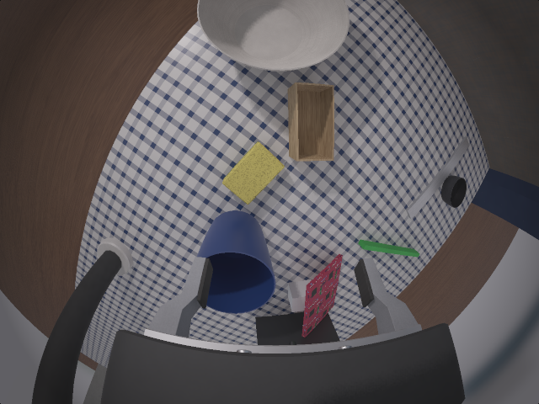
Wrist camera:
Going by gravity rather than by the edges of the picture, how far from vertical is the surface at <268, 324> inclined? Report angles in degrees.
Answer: 0
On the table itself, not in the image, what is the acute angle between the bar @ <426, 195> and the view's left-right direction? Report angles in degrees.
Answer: 43
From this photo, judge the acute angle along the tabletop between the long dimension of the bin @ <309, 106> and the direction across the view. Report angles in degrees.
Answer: 88
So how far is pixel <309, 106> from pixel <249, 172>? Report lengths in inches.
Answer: 5.8
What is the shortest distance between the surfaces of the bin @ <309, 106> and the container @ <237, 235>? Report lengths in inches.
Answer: 4.7
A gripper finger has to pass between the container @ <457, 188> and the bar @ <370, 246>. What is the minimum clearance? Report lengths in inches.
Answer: 5.8
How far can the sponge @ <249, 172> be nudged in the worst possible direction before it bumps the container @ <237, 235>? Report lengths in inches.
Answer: 0.9
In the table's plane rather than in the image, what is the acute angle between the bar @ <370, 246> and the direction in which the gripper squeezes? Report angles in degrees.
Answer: 15
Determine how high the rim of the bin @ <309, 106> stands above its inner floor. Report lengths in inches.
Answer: 2.1
